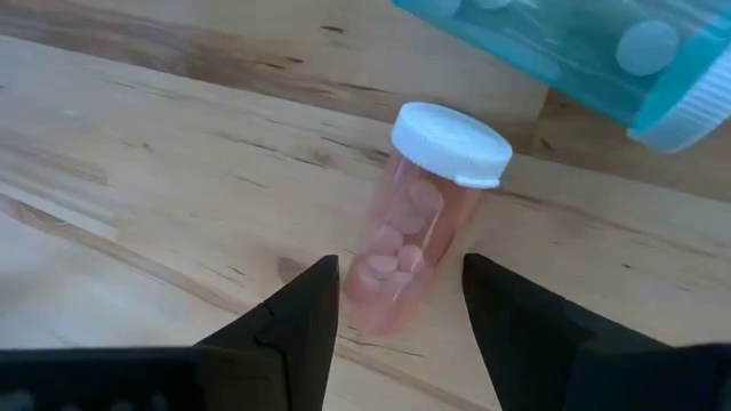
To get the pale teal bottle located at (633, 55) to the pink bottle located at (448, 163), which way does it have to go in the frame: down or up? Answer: down
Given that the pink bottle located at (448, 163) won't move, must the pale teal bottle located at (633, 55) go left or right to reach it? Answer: left
